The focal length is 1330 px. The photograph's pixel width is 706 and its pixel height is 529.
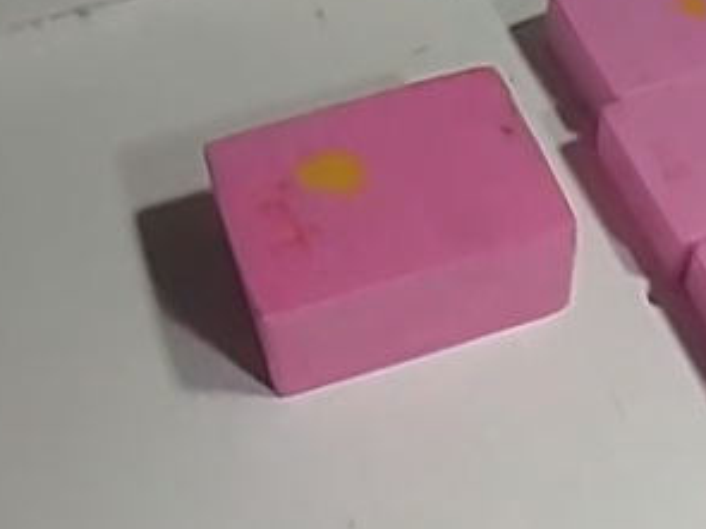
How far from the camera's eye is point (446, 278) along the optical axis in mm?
281

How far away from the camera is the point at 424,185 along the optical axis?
291mm

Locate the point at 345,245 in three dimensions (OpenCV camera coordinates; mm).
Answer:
(-1, -4, 285)

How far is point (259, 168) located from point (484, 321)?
0.06 m

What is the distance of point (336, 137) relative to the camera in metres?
0.30

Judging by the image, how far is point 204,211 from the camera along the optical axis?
33.8 centimetres

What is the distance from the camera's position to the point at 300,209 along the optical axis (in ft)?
0.94

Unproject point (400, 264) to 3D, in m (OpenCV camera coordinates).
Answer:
(0.010, 0.000, 0.278)

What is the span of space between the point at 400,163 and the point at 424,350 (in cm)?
4.3

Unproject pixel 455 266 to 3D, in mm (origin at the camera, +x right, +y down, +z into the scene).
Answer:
(22, 0, 279)

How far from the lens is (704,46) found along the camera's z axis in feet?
1.08

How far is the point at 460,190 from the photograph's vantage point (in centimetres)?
28.9

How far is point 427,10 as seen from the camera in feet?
1.20

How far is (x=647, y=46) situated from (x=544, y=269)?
0.249ft

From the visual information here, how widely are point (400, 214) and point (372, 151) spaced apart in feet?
0.06

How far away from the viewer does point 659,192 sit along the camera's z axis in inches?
12.02

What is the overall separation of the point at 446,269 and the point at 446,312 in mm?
15
